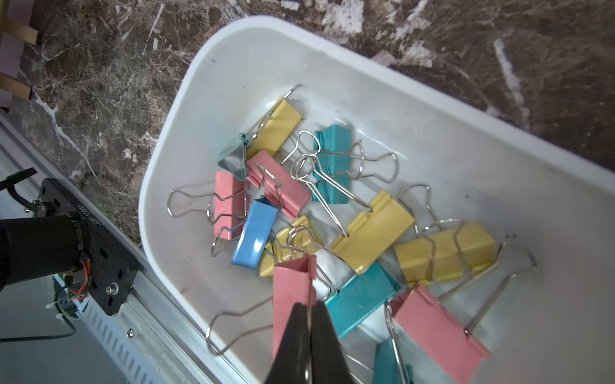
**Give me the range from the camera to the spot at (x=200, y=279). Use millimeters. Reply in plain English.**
That's 150 millimetres.

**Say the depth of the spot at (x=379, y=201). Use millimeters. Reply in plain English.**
Its depth is about 134 millimetres.

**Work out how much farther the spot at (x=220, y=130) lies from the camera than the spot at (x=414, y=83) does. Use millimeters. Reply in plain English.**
Something like 77 millimetres.

